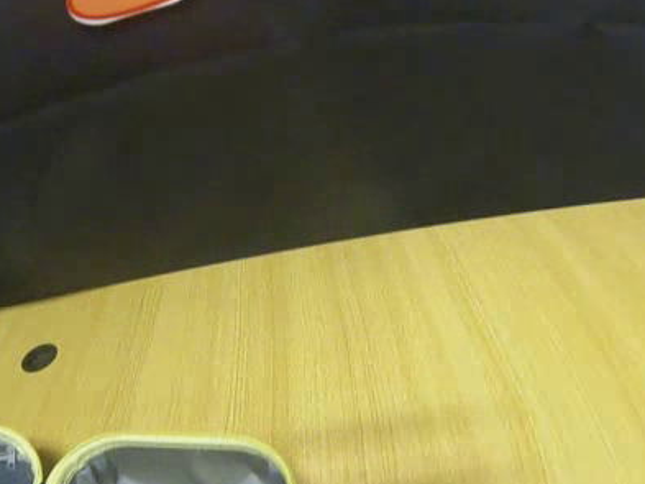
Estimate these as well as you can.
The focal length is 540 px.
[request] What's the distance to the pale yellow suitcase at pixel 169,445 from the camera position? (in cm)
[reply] 38.2 centimetres.
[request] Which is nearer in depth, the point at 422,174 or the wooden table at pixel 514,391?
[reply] The wooden table at pixel 514,391.
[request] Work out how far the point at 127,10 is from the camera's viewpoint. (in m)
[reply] 0.414 metres.
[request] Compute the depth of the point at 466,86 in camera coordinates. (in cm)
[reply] 52.5 centimetres.
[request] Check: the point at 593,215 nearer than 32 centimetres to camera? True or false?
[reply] False.
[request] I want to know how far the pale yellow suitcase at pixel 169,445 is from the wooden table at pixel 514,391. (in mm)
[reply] 319 millimetres.
